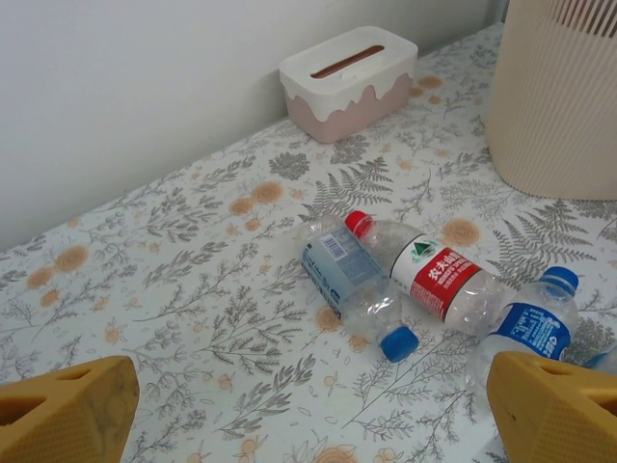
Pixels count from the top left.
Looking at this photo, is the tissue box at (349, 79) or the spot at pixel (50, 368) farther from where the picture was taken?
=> the tissue box at (349, 79)
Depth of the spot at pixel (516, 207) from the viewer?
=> 46.3 cm
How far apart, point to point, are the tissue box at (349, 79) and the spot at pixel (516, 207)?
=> 27.3 cm
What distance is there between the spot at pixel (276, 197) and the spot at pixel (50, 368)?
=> 31.9 cm
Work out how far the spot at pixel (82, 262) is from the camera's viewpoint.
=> 47.5 cm
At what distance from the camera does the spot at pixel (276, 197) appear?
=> 51.3 cm
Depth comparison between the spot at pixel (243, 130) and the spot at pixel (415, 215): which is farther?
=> the spot at pixel (243, 130)
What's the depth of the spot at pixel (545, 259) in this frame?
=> 41.4 cm
